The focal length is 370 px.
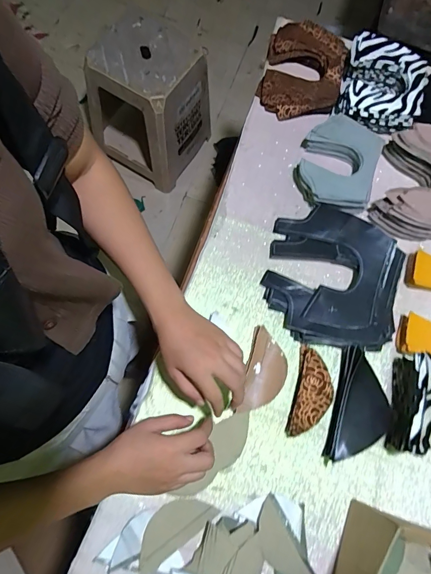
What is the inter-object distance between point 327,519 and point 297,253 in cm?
36.0

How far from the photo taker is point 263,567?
44.2 cm

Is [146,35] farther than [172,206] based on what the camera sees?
No

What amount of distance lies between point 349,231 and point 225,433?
13.51 inches

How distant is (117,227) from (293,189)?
0.324 metres

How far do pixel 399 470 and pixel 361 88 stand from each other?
1.939 feet

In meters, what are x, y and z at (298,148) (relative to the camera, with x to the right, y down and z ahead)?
(0.142, -0.238, 0.631)

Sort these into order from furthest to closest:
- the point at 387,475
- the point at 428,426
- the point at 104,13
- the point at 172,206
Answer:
1. the point at 104,13
2. the point at 172,206
3. the point at 387,475
4. the point at 428,426

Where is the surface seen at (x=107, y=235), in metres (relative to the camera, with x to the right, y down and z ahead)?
(-0.116, -0.055, 0.398)

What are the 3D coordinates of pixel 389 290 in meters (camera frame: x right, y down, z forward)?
(0.254, 0.005, 0.536)

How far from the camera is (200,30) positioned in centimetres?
160.8

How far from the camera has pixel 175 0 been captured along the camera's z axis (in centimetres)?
162.4

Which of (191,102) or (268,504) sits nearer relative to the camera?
(268,504)

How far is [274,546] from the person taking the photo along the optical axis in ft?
1.454

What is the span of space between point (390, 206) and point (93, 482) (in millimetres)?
534

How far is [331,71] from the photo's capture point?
2.074 ft

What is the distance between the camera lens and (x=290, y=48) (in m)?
0.649

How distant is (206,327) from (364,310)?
0.799 ft

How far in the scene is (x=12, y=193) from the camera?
23.3 centimetres

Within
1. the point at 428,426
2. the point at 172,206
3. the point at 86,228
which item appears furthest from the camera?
the point at 172,206

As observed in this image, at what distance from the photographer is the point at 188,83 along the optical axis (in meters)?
1.104

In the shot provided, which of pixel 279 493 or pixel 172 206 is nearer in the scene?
pixel 279 493

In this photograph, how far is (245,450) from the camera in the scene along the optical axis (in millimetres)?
482
